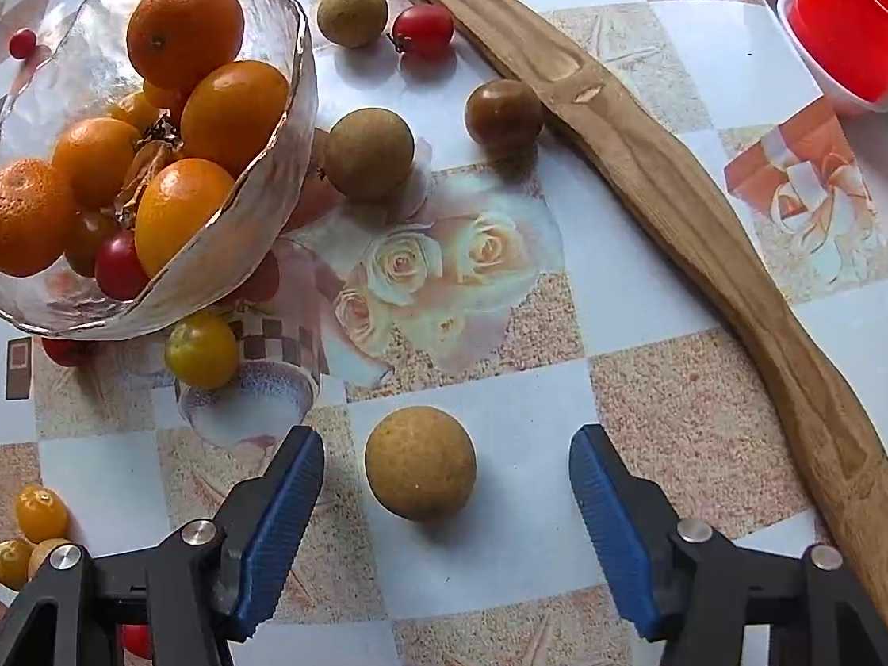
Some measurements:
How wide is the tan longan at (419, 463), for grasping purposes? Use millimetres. 25 mm
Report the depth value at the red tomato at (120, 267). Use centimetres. 12.0 cm
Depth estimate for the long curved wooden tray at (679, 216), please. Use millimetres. 121 mm
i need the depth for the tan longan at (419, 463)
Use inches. 4.1 in
